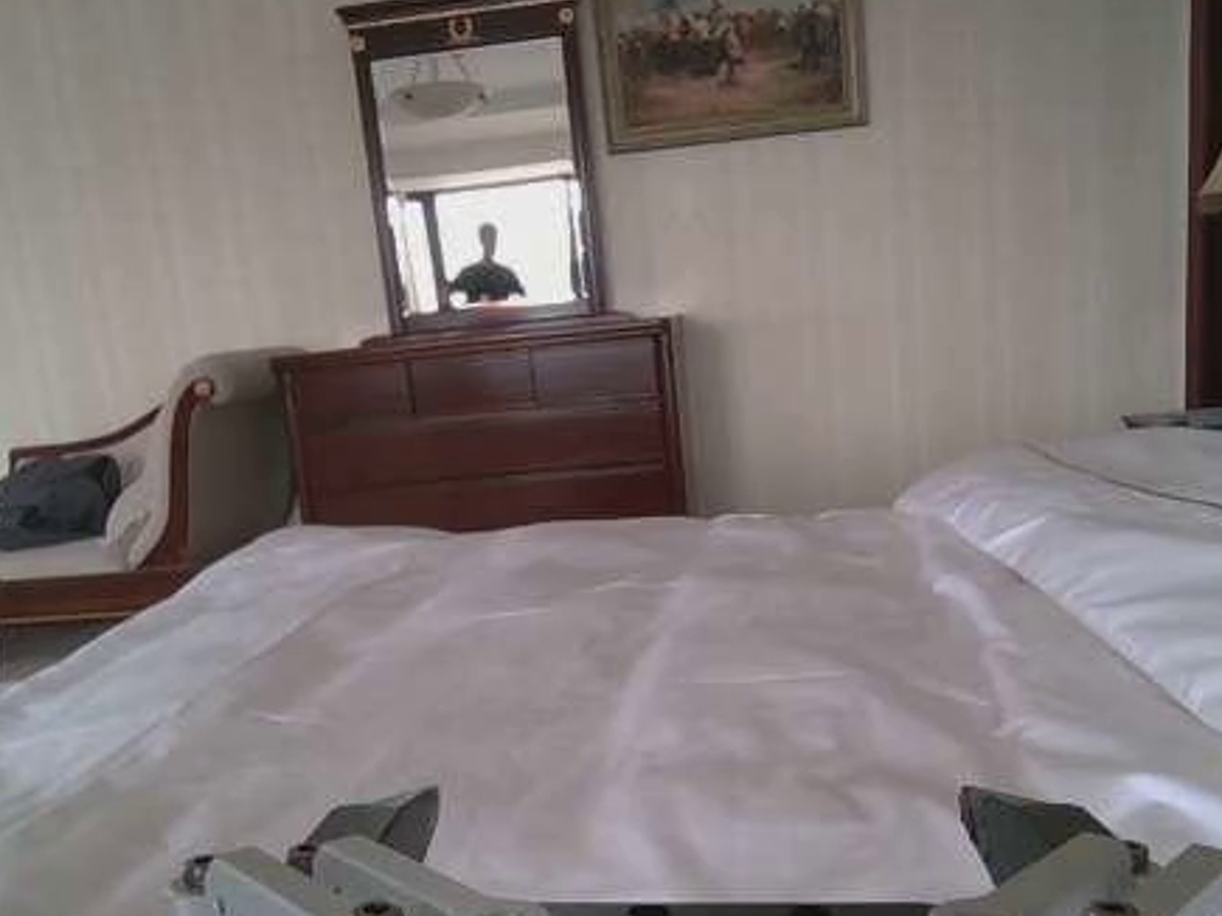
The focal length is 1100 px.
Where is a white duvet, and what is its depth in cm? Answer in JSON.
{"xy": [1214, 639], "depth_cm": 77.0}
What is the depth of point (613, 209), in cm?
345.1
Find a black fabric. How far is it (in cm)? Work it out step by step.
Location: (54, 498)
Edge pixels: (42, 458), (49, 542)
Size in the image = √((49 − 42)² + (542 − 458)²) = 84 px
Physical size ≈ 25.8 cm
Depth = focal length × physical size ÷ size in the image = 1100 × 25.8 ÷ 84 = 337.9 cm
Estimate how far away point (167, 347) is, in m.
3.669
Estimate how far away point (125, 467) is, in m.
3.398
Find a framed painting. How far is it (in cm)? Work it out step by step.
Location: (728, 26)
Edge pixels: (600, 44), (860, 16)
Size in the image = √((860 − 600)² + (44 − 16)²) = 262 px
Physical size ≈ 78.1 cm
Depth = focal length × physical size ÷ size in the image = 1100 × 78.1 ÷ 262 = 327.9 cm
